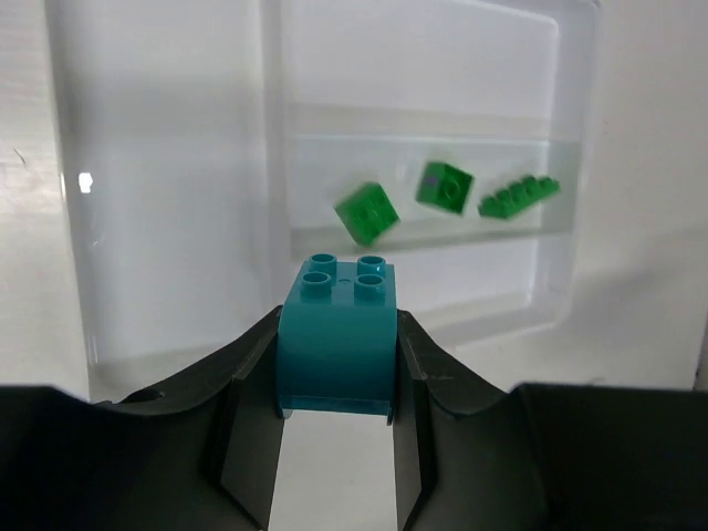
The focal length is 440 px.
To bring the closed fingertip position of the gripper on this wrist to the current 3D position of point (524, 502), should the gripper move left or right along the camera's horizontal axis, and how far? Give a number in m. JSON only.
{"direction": "right", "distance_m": 0.021}

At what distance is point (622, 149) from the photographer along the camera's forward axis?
0.45 metres

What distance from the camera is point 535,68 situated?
364 millimetres

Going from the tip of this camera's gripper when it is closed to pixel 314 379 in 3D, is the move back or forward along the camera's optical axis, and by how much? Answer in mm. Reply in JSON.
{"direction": "back", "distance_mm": 35}

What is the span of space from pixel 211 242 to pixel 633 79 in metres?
0.44

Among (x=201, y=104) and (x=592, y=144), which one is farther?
(x=592, y=144)

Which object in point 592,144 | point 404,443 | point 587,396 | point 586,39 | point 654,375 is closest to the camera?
point 587,396

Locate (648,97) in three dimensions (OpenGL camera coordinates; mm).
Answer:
(309, 180, -450)

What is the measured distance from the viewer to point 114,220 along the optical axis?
0.24m

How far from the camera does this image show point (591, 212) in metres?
0.45

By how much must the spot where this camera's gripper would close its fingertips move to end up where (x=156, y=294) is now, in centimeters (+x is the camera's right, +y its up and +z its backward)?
(-11.4, 0.1, -11.4)

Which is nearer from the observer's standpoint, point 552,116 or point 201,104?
point 201,104

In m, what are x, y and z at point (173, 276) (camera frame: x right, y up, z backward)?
(-0.111, -0.004, -0.265)

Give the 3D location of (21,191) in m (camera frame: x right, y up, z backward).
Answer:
(-0.171, 0.040, -0.221)

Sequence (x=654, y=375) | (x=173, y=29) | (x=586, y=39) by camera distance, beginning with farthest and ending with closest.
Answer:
1. (x=654, y=375)
2. (x=586, y=39)
3. (x=173, y=29)

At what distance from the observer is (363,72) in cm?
29.2

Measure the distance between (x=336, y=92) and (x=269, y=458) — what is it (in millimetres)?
240

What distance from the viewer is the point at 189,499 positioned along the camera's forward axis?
6.6 centimetres

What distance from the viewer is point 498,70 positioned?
0.34 meters

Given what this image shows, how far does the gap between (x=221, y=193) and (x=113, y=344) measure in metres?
0.11

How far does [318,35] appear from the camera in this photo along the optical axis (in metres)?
0.27

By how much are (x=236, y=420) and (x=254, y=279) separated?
0.21 meters

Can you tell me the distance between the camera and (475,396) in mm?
75

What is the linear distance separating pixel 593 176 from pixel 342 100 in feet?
0.95

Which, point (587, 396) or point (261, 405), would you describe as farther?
point (261, 405)

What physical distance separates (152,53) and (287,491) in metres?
0.32

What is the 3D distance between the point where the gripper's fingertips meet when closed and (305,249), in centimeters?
15.7
